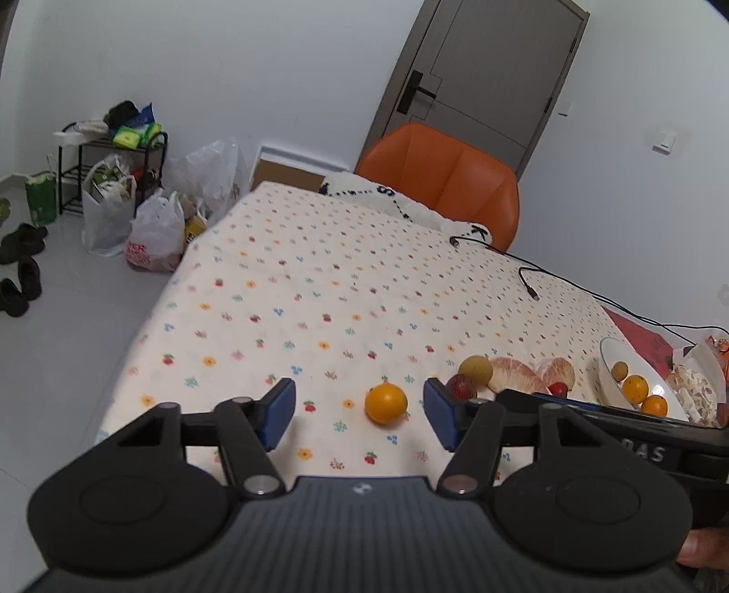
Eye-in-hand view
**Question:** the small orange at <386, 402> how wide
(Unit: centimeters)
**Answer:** Approximately 2.6 cm

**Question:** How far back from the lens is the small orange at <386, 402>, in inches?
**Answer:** Approximately 7.6 in

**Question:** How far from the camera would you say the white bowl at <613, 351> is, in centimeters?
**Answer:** Approximately 37.0 cm

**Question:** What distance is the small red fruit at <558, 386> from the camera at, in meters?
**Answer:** Approximately 0.269 m

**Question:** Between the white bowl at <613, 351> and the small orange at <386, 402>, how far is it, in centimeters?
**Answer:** Approximately 37.6 cm

